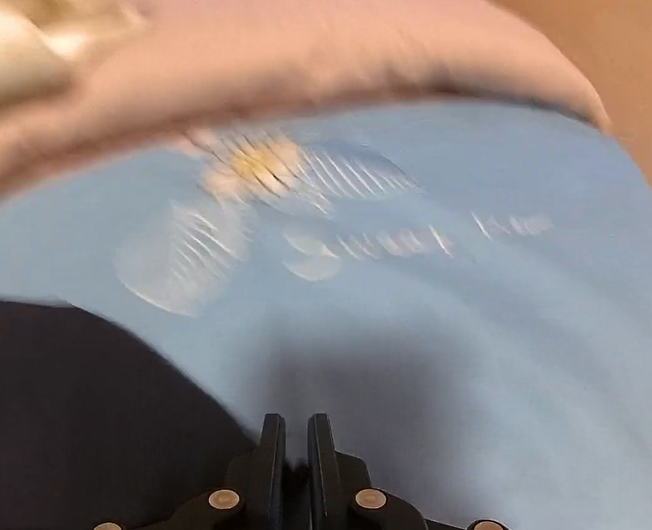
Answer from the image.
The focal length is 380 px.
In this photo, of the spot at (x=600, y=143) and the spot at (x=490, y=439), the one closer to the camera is the spot at (x=490, y=439).
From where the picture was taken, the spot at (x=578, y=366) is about 0.158 m away.
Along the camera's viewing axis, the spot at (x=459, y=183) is 0.240 m out.
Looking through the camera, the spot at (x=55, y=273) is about 0.199 m away.
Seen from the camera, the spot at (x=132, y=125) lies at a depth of 0.266 m.
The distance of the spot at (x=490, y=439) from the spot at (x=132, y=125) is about 0.315 m.
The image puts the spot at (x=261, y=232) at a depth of 0.212 m.
